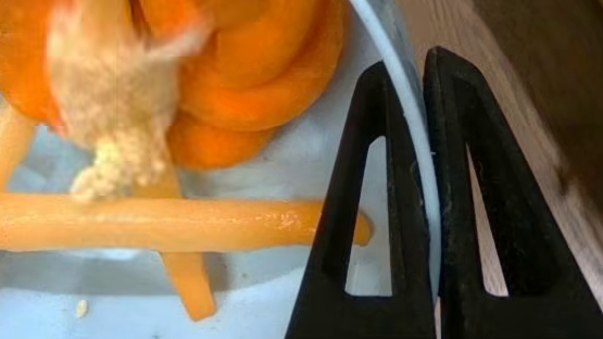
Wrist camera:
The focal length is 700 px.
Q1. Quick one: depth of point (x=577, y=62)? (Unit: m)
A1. Approximately 0.580m.

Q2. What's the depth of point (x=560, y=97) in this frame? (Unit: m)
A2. 0.573m from the camera.

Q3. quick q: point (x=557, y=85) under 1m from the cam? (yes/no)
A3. Yes.

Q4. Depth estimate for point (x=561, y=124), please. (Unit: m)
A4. Roughly 0.563m from the viewpoint.

